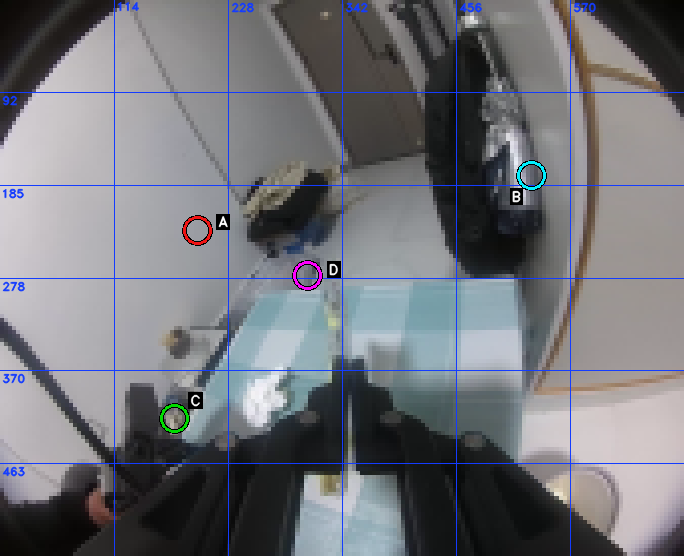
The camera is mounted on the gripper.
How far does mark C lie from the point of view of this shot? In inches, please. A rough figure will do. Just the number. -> 27
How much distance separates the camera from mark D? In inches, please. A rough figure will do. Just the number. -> 46
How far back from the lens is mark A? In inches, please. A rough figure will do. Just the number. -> 42
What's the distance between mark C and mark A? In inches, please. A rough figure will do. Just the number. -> 33
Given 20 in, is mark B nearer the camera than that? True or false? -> true
